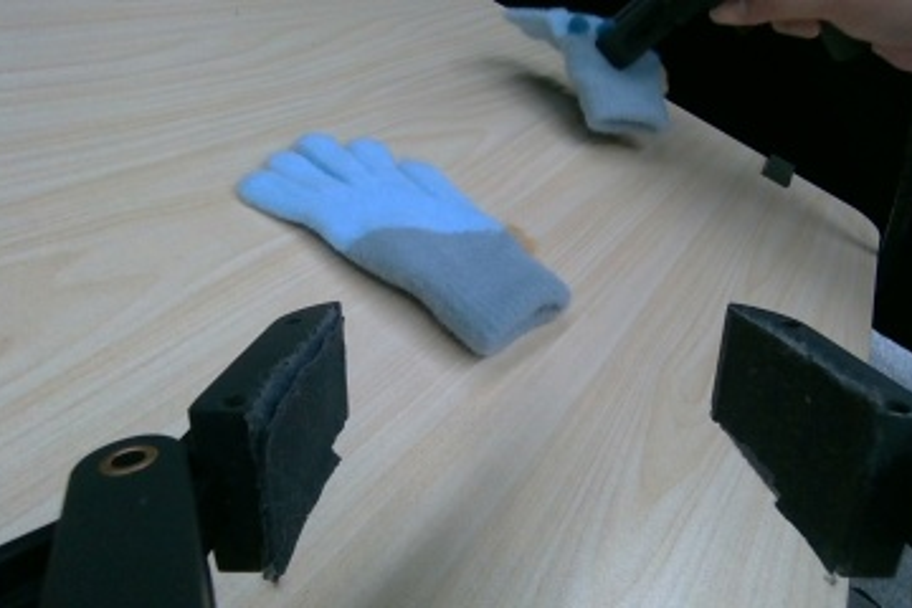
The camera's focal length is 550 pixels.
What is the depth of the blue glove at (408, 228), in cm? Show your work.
Real size ≈ 13.3 cm
Edges: (289, 150), (547, 321)
Size in the image = √((547 - 289)² + (321 - 150)²) = 310 px
Depth = focal length × real size / size in the image = 550 × 13.3 / 310 = 23.6 cm
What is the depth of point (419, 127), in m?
0.296
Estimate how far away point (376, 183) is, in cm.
23.3
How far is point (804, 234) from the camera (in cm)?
35.5
